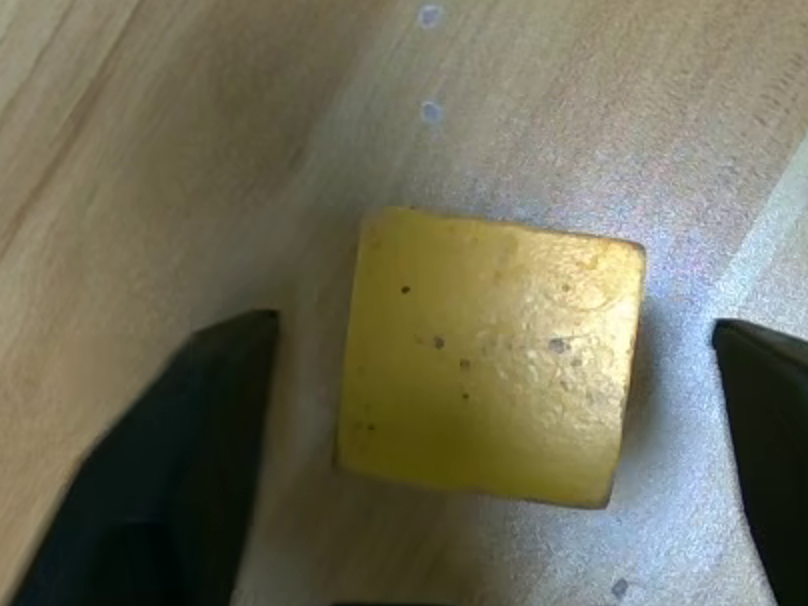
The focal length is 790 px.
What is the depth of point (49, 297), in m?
0.139
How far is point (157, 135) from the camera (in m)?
0.138
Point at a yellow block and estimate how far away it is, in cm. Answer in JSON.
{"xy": [489, 361], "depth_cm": 10.4}
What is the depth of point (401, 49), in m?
0.138
